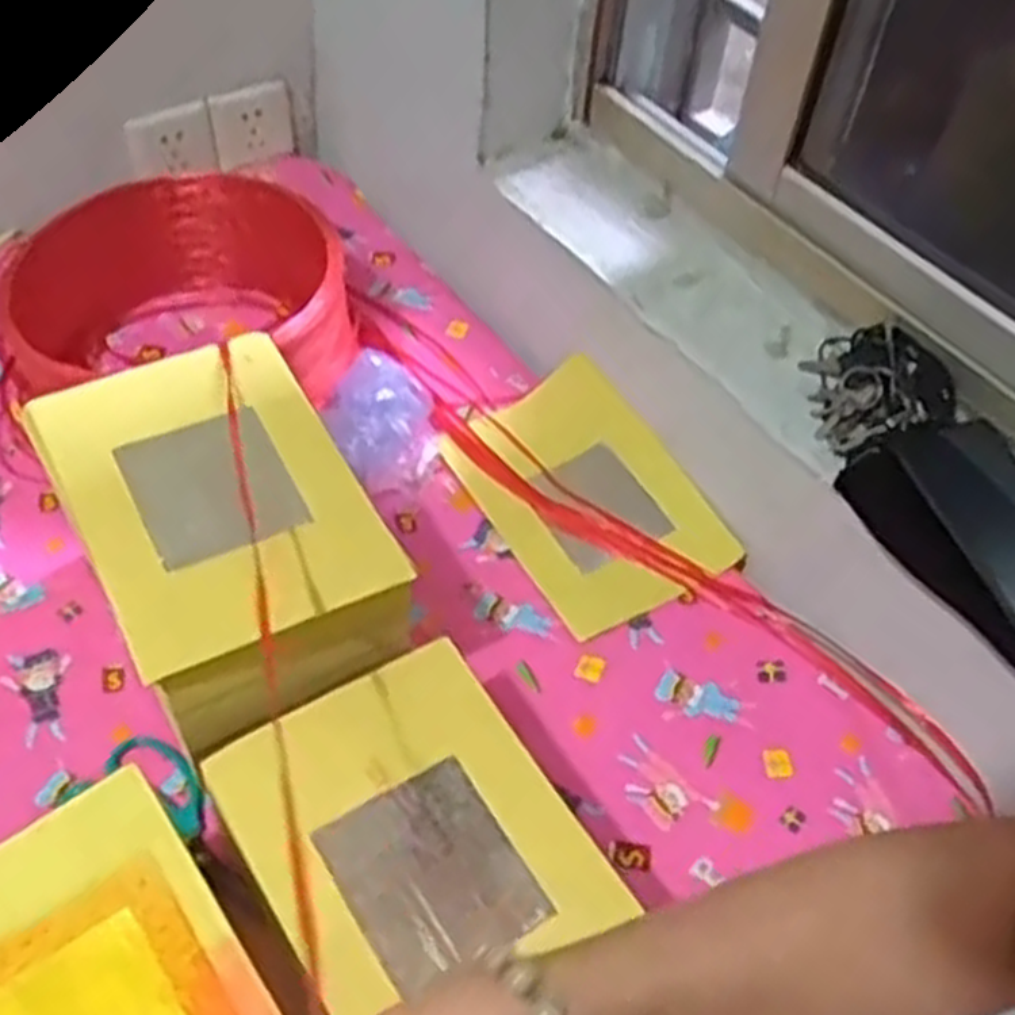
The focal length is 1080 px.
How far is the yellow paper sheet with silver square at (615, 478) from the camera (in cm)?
89.3
